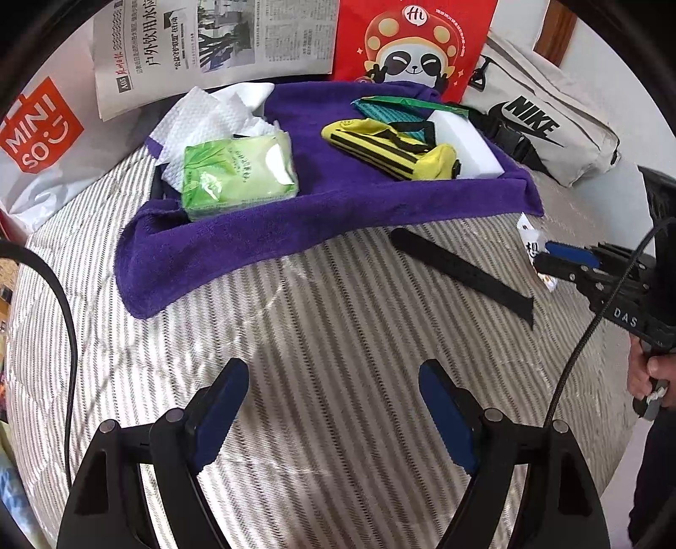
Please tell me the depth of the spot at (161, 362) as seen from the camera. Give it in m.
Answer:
Roughly 0.123 m.
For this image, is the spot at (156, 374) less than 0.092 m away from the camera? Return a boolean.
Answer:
false
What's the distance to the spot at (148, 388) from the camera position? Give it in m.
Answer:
Approximately 0.115 m.
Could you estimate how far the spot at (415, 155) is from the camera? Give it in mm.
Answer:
Looks like 160 mm.
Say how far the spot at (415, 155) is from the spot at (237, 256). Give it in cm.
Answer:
Around 14.0 cm, point to point.
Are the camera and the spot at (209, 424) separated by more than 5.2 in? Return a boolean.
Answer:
false
